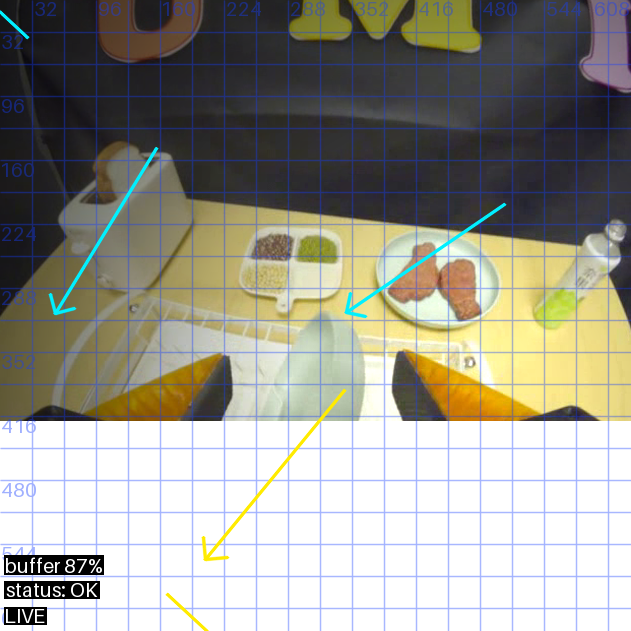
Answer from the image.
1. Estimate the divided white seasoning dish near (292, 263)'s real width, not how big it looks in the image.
0.159m.
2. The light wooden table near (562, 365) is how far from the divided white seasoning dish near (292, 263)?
0.478m.
